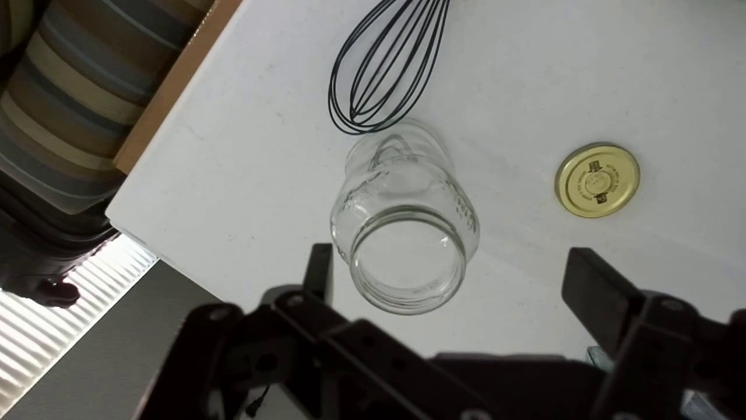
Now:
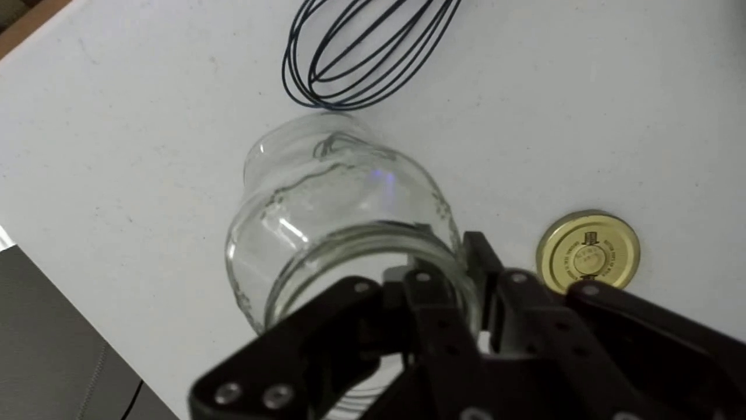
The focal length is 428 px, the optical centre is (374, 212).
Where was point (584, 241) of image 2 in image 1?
[590, 170]
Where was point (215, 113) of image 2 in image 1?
[291, 151]
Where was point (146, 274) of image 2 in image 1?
[274, 272]
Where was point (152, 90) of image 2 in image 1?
[245, 147]
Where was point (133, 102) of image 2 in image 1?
[234, 159]
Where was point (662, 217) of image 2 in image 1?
[653, 134]
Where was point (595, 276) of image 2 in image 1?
[606, 194]
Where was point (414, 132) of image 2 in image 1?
[436, 125]
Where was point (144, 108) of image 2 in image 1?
[242, 161]
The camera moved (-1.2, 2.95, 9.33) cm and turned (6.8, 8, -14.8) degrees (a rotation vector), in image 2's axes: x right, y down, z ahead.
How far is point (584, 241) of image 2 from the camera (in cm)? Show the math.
In image 1: (590, 170)
Lens distortion: small
Corrected for the turn = (590, 170) rotated by (-6.8, -8, 14.8) degrees = (517, 267)
Shift in x = 517 − 584 = -67 px
Pixels from centre = 517 − 374 = 143 px
Depth = (focal length × move right − pixels from centre × move ahead) ÷ shift = (428 × (-1.2) − 143 × 9.33) ÷ (-67) = (-513.6 − 1334.19) ÷ (-67) = -1847.79 ÷ (-67) = 27.6 cm
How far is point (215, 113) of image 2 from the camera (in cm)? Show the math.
In image 1: (291, 151)
Lens distortion: small
Corrected for the turn = (291, 151) rotated by (-6.8, -8, 14.8) degrees = (241, 173)
Shift in y = 173 − 113 = 60 px
Pixels from centre = 173 − 212 = -39 px
Depth = (focal length × move down − pixels from centre × move ahead) ÷ shift = (428 × 2.95 − (-39) × 9.33) ÷ 60 = (1262.6 − (-363.87)) ÷ 60 = 1626.47 ÷ 60 = 27.1 cm
